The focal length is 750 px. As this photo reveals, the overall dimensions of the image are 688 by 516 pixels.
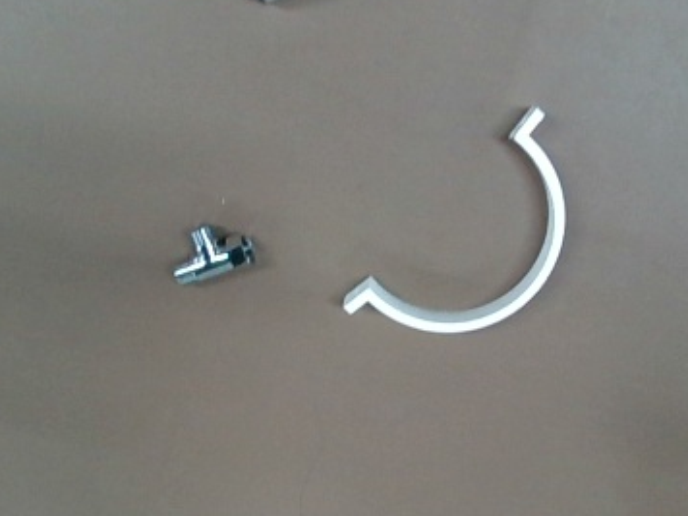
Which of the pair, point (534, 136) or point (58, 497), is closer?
point (534, 136)

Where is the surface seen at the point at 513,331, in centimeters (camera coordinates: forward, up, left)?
(56.1, -5.5, -12.7)

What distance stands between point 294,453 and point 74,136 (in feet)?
0.962

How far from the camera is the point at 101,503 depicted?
2.020 feet

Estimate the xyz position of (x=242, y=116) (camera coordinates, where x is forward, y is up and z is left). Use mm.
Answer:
(536, 101, 72)

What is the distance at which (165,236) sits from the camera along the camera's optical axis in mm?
560

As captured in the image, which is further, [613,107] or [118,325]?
[118,325]

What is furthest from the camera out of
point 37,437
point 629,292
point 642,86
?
point 37,437

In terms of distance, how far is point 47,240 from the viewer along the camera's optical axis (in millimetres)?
567

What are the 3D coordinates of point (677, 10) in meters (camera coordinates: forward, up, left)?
(0.502, 0.168, -0.226)

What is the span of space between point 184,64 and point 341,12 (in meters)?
0.116

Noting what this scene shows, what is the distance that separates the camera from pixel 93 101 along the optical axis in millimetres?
541

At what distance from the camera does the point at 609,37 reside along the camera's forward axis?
50.8cm

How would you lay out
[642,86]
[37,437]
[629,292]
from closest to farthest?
[642,86] < [629,292] < [37,437]

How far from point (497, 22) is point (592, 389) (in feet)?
0.922

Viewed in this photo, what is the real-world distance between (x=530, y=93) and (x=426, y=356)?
207 mm

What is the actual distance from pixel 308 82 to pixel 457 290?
0.610 ft

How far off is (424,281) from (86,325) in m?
0.262

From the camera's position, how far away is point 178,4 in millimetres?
522

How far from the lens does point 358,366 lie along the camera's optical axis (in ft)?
1.884

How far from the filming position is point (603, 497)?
1.925 ft

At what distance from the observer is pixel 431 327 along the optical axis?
55.1 centimetres

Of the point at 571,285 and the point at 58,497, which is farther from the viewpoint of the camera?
the point at 58,497
